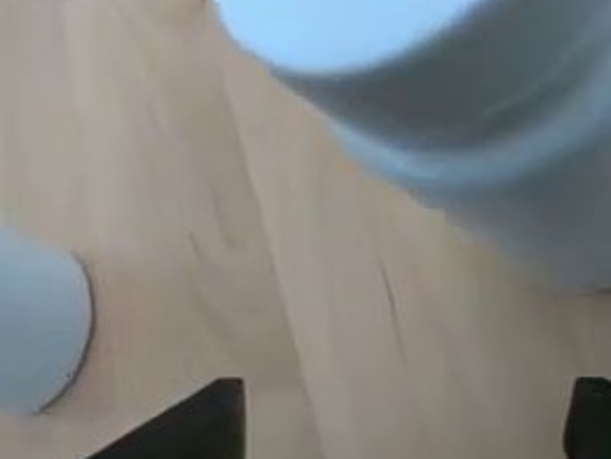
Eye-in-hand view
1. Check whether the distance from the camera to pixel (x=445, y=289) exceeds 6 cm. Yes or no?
yes
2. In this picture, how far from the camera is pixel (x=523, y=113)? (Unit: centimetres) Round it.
7 cm
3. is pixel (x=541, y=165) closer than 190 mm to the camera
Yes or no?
yes
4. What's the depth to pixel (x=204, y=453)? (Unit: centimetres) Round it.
8 cm
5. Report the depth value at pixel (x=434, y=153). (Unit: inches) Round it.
3 in
